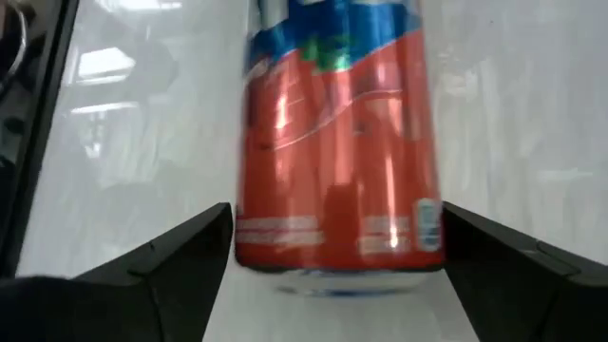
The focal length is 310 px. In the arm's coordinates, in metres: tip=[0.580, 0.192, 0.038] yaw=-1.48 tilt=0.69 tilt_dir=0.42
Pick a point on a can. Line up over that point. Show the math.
Can: at (338, 142)
Going straight down, the gripper lands at: (333, 223)
Gap right in the picture ~ 0.007 m
Gap up in the picture ~ 0.015 m
Picture right, in the arm's axes = (cos(yaw), sin(yaw)) = (cos(-1.48), sin(-1.48)) = (0.091, -0.996)
Picture up, in the arm's axes = (-sin(yaw), cos(yaw)) = (0.996, 0.091)
Move = gap right * picture right + gap up * picture up = 0.007 * (0.091, -0.996) + 0.015 * (0.996, 0.091) = (0.016, -0.006) m
New position = tip + move = (0.580, 0.192) + (0.016, -0.006) = (0.596, 0.186) m
Length of the move = sqrt(0.016**2 + (-0.006)**2) = 0.017 m
Lined up before moving (within 0.02 m)? 0.017 < 0.02, so yes
